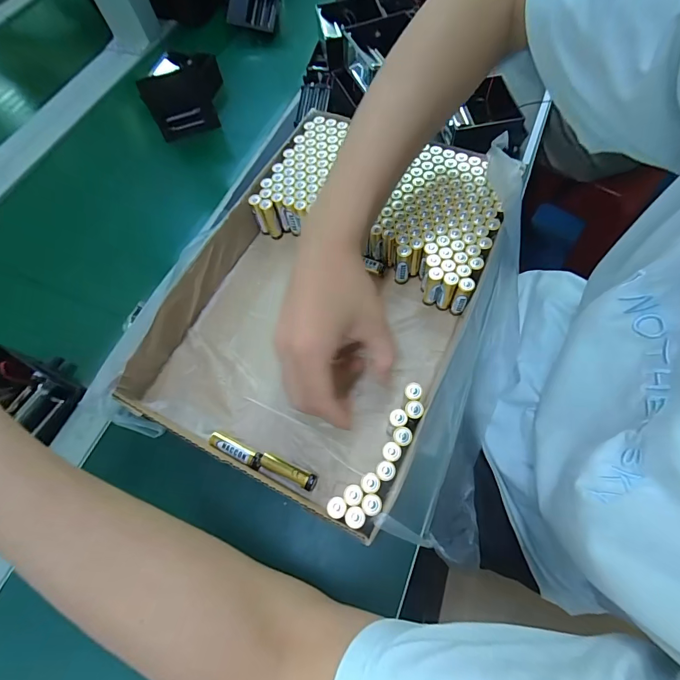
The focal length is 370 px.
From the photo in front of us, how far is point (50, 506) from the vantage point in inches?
8.29

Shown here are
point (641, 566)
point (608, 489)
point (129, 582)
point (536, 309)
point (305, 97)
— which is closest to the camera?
point (641, 566)

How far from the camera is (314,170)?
1.307 ft

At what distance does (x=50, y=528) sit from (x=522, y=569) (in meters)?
0.420

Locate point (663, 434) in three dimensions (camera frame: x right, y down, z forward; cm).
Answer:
(19.1, 5.5, 21.6)

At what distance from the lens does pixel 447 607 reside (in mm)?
413

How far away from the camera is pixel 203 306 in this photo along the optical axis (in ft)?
1.302

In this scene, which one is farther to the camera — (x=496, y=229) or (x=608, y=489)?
(x=496, y=229)

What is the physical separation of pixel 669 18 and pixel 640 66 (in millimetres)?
25

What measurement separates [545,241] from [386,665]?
122.3cm

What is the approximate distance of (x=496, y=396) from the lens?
402 millimetres

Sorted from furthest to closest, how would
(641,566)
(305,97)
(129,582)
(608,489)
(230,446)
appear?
(305,97)
(230,446)
(608,489)
(129,582)
(641,566)

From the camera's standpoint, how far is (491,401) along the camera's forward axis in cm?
40.2

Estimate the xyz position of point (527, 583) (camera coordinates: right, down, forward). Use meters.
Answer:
(0.196, 0.255, 0.384)

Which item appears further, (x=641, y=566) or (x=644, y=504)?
(x=644, y=504)

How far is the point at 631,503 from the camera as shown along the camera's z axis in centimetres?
21.0

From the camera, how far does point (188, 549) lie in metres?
0.232

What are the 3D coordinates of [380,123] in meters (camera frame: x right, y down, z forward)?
(0.031, -0.168, 0.286)

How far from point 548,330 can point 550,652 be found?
0.308 m

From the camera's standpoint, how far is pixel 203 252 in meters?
0.369

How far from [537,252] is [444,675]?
1.191 m

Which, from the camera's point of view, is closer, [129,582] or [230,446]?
[129,582]

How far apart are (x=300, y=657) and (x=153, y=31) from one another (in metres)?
0.871
